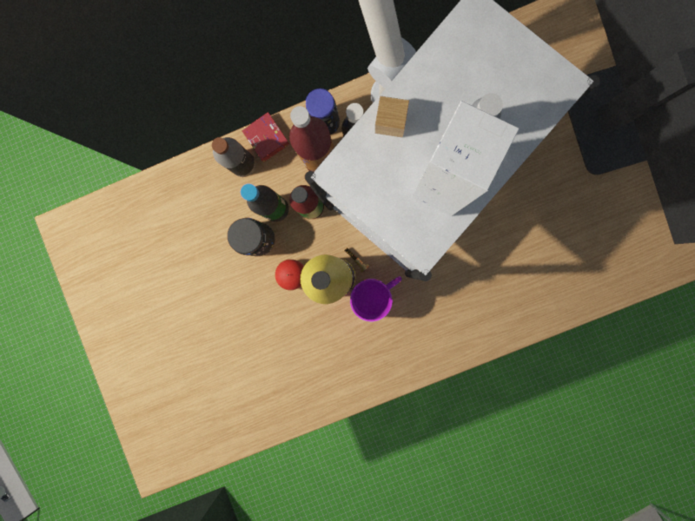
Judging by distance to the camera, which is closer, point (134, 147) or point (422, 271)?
point (422, 271)

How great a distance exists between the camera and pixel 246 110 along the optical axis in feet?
5.51

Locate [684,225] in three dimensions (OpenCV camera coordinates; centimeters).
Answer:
(64.5, -6.7, 87.7)

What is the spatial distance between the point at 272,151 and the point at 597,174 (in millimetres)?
719

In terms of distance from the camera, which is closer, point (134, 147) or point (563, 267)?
point (563, 267)

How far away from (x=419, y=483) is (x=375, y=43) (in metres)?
1.75

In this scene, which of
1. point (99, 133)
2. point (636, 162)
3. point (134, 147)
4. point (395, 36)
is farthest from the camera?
point (134, 147)

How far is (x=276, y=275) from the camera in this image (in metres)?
0.99

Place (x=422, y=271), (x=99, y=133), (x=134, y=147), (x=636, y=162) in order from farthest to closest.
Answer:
(x=134, y=147) > (x=99, y=133) > (x=636, y=162) > (x=422, y=271)

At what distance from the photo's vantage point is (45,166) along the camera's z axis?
2042 mm

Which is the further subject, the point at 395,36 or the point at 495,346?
the point at 495,346

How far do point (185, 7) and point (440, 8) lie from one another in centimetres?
86.6

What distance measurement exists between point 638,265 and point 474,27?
65.0 cm

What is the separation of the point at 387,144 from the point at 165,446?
0.85 metres

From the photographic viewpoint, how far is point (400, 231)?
701 millimetres

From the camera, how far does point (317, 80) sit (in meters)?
1.67

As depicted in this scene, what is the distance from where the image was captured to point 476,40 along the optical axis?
700 mm

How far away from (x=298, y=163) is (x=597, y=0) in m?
0.70

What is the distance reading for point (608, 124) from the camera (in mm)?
974

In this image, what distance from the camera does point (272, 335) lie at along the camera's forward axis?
3.434ft

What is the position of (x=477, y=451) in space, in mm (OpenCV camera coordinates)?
(542, 799, 1909)

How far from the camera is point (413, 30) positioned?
1.59 m

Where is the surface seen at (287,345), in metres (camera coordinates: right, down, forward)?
(-0.138, 0.193, 1.044)
